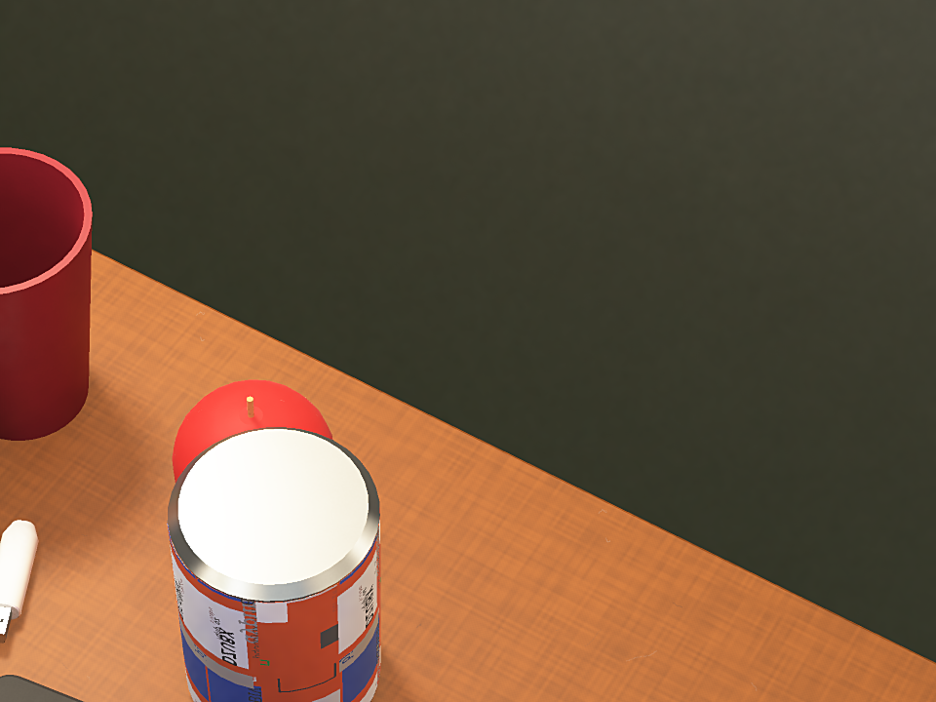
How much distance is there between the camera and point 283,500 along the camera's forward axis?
84.2 centimetres

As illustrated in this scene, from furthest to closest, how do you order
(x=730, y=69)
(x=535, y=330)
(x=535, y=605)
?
(x=535, y=330) > (x=730, y=69) > (x=535, y=605)

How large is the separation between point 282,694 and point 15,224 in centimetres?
23.4

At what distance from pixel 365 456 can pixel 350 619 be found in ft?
0.488

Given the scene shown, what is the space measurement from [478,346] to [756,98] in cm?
35.0

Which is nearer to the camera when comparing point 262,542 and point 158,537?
point 262,542

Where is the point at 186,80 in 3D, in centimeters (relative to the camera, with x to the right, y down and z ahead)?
(-17.8, -17.1, 153.4)

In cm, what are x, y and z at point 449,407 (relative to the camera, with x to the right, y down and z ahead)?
(-1.2, 3.8, 163.2)

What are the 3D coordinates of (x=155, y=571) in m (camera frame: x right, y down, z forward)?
(-0.123, 0.087, 0.953)

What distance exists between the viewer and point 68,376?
0.971 meters

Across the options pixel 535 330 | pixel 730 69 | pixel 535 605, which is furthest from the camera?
pixel 535 330

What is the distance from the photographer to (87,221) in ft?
3.039

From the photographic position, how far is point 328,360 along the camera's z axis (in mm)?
1672

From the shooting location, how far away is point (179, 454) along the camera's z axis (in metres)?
0.936

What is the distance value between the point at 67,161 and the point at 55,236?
71.6 cm

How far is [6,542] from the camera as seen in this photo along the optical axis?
3.103ft

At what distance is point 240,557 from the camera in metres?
0.826

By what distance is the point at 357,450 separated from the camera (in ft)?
3.257

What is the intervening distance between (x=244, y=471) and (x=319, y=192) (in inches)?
27.84

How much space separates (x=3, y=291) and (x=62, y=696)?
0.502 ft

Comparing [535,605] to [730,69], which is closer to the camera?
[535,605]

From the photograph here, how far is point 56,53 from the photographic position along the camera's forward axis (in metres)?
1.591

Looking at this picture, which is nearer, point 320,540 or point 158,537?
point 320,540
